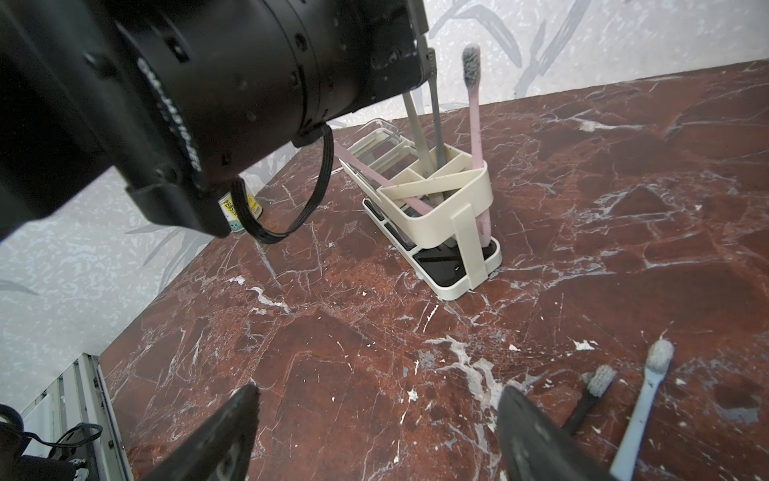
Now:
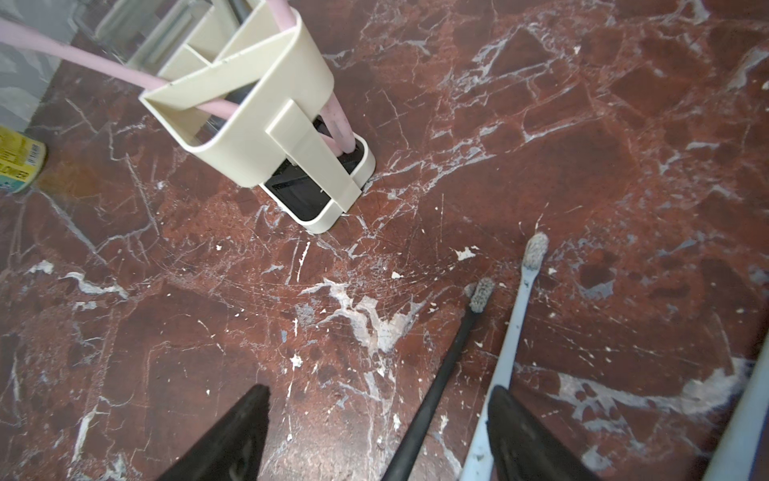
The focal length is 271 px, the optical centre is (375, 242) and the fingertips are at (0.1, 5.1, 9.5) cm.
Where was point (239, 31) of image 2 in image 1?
[445, 165]
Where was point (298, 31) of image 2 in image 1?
[485, 170]
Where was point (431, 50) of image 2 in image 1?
[556, 191]
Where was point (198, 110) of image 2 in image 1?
[402, 201]
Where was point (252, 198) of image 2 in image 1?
[397, 265]
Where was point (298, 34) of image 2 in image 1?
[485, 171]
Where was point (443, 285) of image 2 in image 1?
[560, 367]
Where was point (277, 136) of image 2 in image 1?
[455, 222]
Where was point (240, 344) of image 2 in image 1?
[367, 368]
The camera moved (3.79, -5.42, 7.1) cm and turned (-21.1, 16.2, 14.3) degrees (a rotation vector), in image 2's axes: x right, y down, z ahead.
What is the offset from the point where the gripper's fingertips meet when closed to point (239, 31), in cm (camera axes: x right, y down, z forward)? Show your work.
In image 1: (445, 165)
Lens distortion: small
Corrected for the turn = (445, 165) rotated by (21.1, -16.2, -14.3) degrees = (334, 34)
Parallax in x = 334 − 239 = 95 px
Pixels from centre = 334 − 375 = -41 px
Depth = (focal length × move right − pixels from centre × move ahead) ÷ parallax = (271 × 3.79 − (-41) × 7.1) ÷ 95 = (1027.09 − (-291.1)) ÷ 95 = 1318.19 ÷ 95 = 13.9 cm
Right of the camera ≈ -7.0 cm
Down from the camera ≈ -10.1 cm
Offset = (right, down, depth) − fingertips = (-7.0, -10.1, 13.9) − (0.1, 5.1, 9.5) = (-7.1, -15.2, 4.4) cm
If I closed now, would that point be between the fingertips? no
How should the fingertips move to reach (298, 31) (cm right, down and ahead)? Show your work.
In image 1: (485, 170)
Lens distortion: small
Corrected for the turn = (485, 170) rotated by (21.1, -16.2, -14.3) degrees = (379, 35)
Parallax in x = 379 − 298 = 81 px
Pixels from centre = 379 − 375 = 4 px
Depth = (focal length × move right − pixels from centre × move ahead) ÷ parallax = (271 × 3.79 − 4 × 7.1) ÷ 81 = (1027.09 − 28.4) ÷ 81 = 998.69 ÷ 81 = 12.3 cm
Right of the camera ≈ -3.5 cm
Down from the camera ≈ -8.9 cm
Offset = (right, down, depth) − fingertips = (-3.5, -8.9, 12.3) − (0.1, 5.1, 9.5) = (-3.6, -14.0, 2.8) cm
If I closed now, would that point be between the fingertips? no
